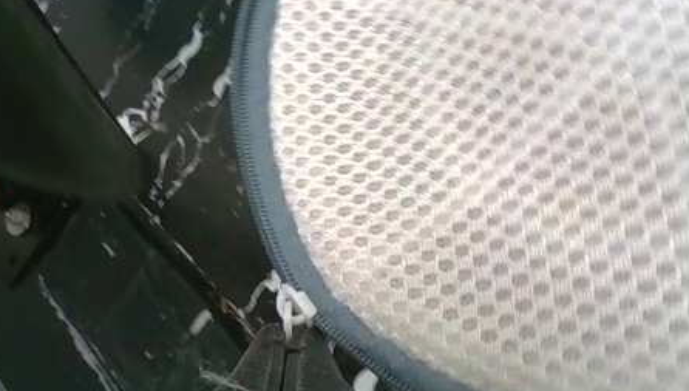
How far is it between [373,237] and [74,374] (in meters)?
0.26

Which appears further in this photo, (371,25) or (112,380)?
(112,380)

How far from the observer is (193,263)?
322 mm

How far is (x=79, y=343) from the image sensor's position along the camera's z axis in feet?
1.12

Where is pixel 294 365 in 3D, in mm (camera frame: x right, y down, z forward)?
(-9, 30, 115)

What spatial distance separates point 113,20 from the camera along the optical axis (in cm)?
39.6

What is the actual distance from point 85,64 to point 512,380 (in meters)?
0.35

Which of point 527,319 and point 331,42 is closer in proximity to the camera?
point 527,319

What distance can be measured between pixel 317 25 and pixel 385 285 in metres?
0.07

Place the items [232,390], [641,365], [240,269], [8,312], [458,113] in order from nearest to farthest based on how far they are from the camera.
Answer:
1. [232,390]
2. [641,365]
3. [458,113]
4. [240,269]
5. [8,312]

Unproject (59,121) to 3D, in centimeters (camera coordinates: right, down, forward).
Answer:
(-7.2, -1.9, 17.0)

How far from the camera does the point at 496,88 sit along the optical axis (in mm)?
148

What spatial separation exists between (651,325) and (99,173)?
0.13 metres

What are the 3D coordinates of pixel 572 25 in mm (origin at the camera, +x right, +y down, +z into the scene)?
(48, -35, 146)

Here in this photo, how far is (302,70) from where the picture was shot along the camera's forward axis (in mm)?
158

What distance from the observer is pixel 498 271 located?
0.13 meters

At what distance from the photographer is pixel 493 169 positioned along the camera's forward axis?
0.466 ft

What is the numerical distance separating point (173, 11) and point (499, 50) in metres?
0.27

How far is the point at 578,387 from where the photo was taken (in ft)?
0.41

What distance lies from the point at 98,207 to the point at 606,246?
0.980 ft

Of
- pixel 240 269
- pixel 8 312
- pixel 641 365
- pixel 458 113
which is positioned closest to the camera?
pixel 641 365

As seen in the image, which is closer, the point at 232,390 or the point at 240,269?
the point at 232,390

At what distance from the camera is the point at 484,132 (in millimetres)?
147
